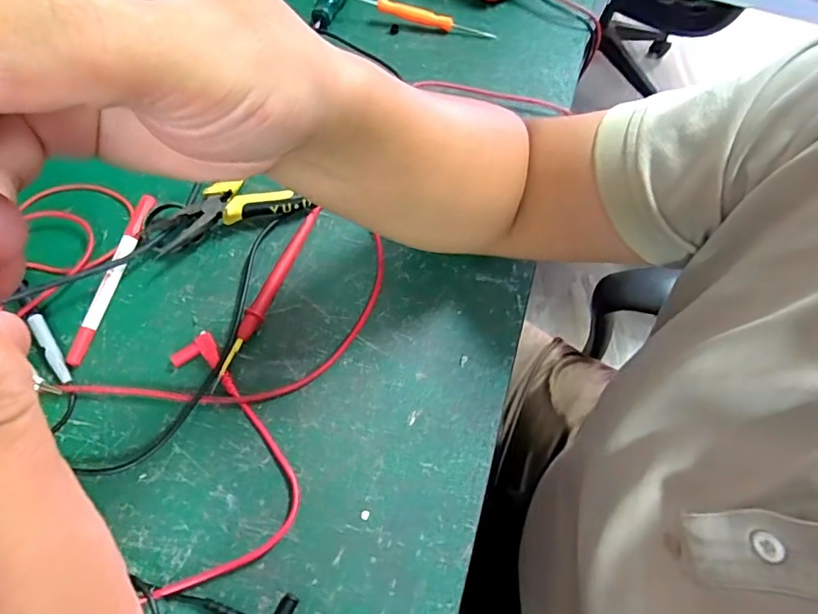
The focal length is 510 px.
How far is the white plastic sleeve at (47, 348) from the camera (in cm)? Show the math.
Edge pixels: (32, 314), (67, 383)
Real size: about 5.3 cm
Size in pixels = sqrt((67 - 32)^2 + (383 - 314)^2) = 77 px
Distance = focal length * real size / size in pixels = 510 * 5.3 / 77 = 35.1 cm
